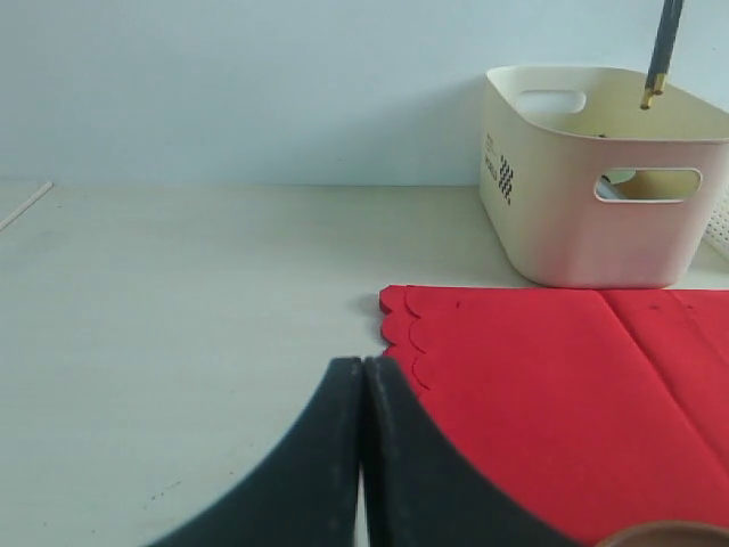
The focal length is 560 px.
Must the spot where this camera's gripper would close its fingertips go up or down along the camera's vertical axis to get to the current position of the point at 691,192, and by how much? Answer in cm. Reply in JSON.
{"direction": "up", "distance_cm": 7.4}

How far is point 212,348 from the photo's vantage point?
417mm

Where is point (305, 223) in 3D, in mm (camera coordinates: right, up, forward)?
(-59, 25, 583)

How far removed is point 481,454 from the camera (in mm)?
327

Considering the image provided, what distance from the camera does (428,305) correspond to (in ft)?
1.473

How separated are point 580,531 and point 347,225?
0.360m

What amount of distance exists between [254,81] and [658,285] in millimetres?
433

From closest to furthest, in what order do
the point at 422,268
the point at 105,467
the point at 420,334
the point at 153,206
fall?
the point at 105,467, the point at 420,334, the point at 422,268, the point at 153,206

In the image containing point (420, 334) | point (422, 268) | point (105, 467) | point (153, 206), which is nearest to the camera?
point (105, 467)

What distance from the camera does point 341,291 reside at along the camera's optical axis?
18.74 inches

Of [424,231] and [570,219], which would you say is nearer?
[570,219]

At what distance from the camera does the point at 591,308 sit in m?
0.443

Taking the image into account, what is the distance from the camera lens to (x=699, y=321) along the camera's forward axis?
1.410 ft

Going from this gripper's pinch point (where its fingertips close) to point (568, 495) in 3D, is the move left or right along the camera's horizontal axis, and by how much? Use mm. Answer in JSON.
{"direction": "right", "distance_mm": 109}

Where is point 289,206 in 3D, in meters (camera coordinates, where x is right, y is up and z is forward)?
(-0.080, 0.046, 0.620)

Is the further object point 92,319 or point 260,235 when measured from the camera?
point 260,235

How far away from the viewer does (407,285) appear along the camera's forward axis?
483 mm

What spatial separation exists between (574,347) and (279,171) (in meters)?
0.386

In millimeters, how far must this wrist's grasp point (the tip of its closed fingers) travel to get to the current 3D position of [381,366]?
12

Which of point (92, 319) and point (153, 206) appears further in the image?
point (153, 206)

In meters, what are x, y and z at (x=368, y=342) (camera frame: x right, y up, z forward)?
(0.005, -0.070, 0.418)

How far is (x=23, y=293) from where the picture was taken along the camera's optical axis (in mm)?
479

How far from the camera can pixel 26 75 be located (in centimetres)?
59.3

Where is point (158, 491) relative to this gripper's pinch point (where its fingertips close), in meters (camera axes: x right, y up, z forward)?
(-0.114, -0.103, 0.194)

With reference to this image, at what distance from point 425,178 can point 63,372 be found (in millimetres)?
419

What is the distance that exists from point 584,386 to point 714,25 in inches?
16.49

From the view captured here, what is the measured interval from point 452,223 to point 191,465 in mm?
352
